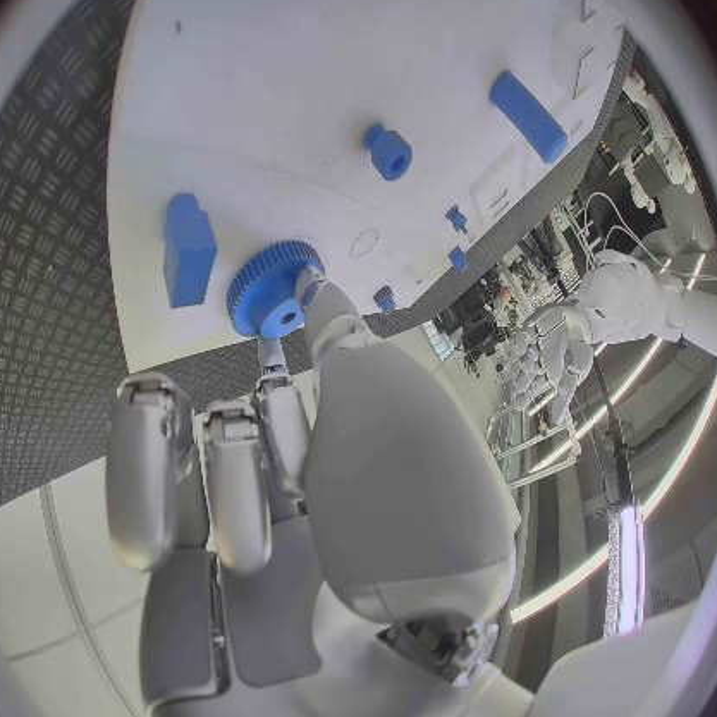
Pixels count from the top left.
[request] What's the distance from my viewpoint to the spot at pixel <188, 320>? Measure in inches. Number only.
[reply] 4.1
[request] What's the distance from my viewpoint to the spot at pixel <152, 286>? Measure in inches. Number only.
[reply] 2.8
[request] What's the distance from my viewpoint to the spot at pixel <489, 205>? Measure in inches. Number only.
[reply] 8.5
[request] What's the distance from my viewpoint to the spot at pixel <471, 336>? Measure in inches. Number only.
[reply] 74.0
